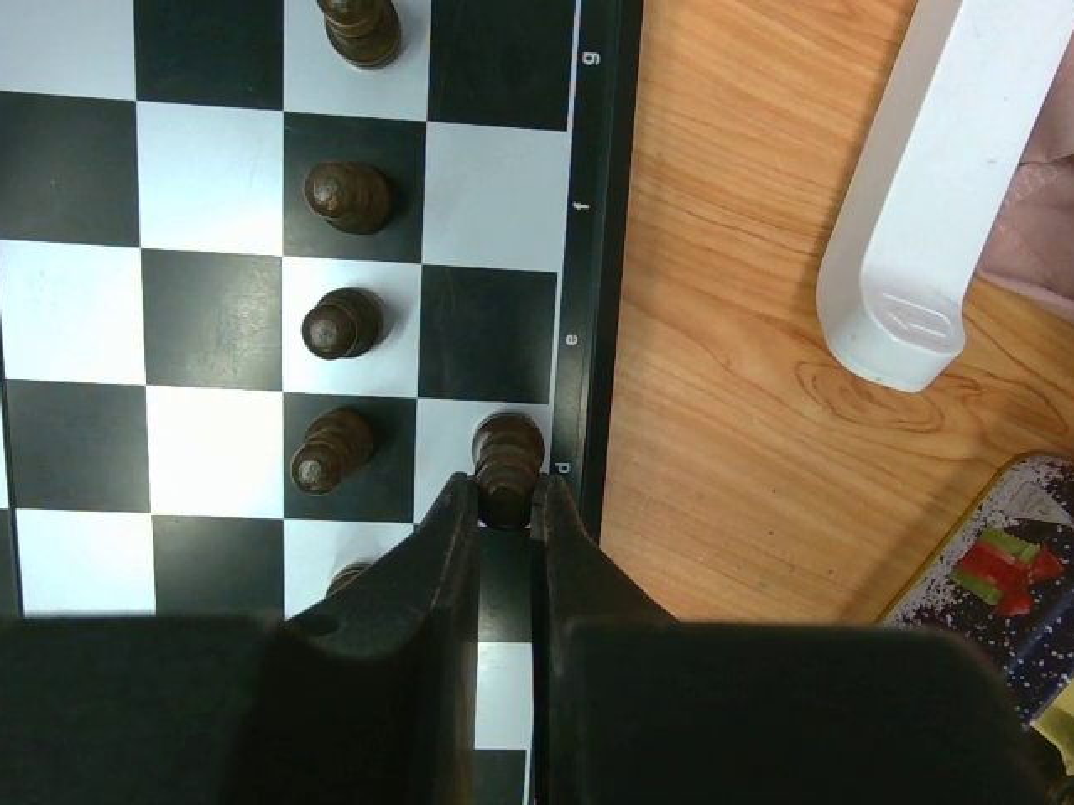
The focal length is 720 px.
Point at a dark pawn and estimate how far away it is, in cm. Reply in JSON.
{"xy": [336, 448], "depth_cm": 15.5}
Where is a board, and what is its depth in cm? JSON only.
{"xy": [89, 259], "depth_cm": 16.1}
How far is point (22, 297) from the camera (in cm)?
16.2
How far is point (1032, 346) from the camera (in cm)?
19.8
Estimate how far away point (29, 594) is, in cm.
17.5
